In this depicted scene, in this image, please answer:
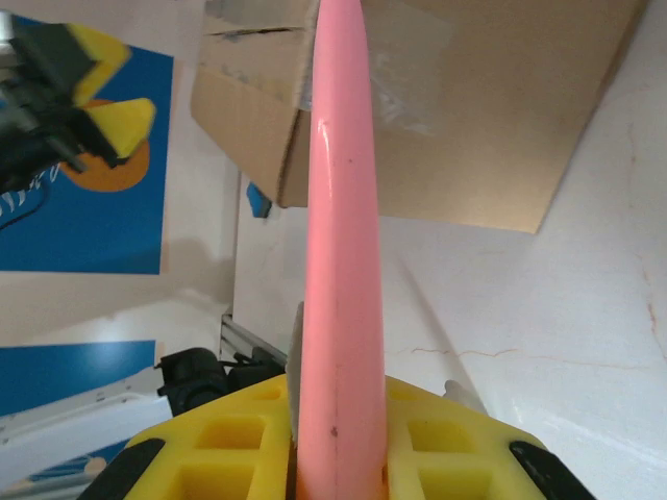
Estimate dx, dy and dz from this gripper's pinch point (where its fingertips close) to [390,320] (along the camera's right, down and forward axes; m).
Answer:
(0.050, 0.028, 0.263)

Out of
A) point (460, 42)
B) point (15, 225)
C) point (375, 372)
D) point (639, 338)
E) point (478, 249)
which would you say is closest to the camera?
point (375, 372)

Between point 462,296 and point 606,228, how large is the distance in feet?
0.340

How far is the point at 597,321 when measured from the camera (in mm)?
208

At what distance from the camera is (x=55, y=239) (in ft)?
2.233

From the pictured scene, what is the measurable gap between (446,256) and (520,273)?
63 millimetres

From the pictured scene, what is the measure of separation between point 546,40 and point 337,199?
6.88 inches

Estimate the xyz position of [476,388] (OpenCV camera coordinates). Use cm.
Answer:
(9.7, 9.2, 27.3)

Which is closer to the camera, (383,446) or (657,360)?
(383,446)

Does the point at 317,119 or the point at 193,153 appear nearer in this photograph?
the point at 317,119

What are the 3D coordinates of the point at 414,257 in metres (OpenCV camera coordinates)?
(0.067, 0.006, 0.334)

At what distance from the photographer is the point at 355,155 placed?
0.219 feet

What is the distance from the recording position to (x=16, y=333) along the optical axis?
659 millimetres

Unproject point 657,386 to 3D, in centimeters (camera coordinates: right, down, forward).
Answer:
(14.8, 6.2, 18.4)

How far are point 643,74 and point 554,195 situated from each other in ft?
0.225

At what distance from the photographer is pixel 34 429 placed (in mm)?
407

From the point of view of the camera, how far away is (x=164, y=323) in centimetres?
77.4

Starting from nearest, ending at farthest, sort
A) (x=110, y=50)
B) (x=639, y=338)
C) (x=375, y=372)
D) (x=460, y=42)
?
(x=375, y=372)
(x=460, y=42)
(x=639, y=338)
(x=110, y=50)

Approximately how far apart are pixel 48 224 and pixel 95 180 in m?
0.104

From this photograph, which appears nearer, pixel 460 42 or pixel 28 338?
pixel 460 42

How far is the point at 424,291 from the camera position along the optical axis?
0.321 m

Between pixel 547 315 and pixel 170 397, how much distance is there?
39.1 cm

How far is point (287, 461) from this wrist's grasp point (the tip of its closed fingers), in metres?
0.035

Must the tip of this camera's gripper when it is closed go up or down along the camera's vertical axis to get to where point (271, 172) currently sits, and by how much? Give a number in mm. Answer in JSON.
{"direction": "up", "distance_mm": 65}

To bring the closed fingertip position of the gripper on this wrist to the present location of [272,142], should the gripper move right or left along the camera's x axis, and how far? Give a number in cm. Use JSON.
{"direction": "left", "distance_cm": 2.5}

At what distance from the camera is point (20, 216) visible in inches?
25.80

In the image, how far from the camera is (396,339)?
1.144ft
